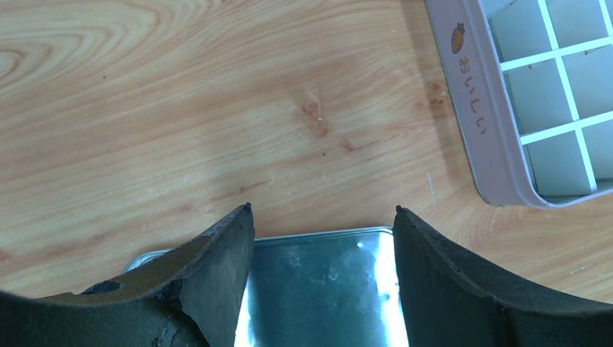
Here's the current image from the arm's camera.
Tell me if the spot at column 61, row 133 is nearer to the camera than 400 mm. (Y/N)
Y

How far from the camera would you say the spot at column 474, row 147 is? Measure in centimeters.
Maybe 26.0 cm.

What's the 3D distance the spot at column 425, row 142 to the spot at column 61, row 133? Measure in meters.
Estimated: 0.237 m.

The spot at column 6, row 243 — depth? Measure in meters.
0.240 m from the camera.

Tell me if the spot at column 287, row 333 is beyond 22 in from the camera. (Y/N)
N

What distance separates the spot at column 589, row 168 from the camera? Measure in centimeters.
About 22.5 cm from the camera.

